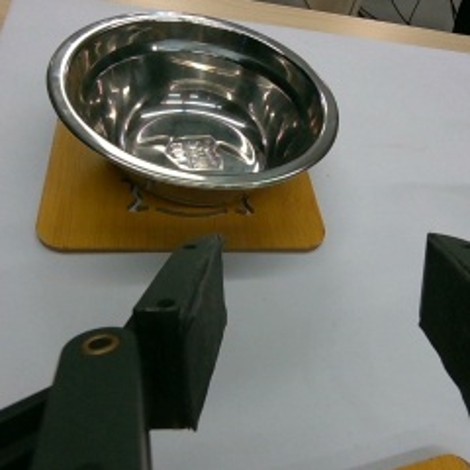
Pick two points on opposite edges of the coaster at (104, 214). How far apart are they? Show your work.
Actual size ≈ 14.1 cm
Edge pixels: (46, 184), (323, 240)
Size in the image = √((323 - 46)² + (240 - 184)²) = 283 px
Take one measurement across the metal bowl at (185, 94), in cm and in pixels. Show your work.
Actual size ≈ 13.3 cm
Edge pixels: (48, 81), (337, 122)
Size in the image = √((337 - 48)² + (122 - 81)²) = 292 px
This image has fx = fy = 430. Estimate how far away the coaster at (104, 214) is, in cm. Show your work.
Depth = focal length × actual size / size in the image = 430 × 14.1 / 283 = 21.4 cm
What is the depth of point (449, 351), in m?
0.09
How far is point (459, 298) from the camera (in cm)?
8.5
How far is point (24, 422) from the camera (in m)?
0.06
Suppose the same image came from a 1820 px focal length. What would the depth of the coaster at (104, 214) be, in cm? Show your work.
Depth = focal length × actual size / size in the image = 1820 × 14.1 / 283 = 90.7 cm
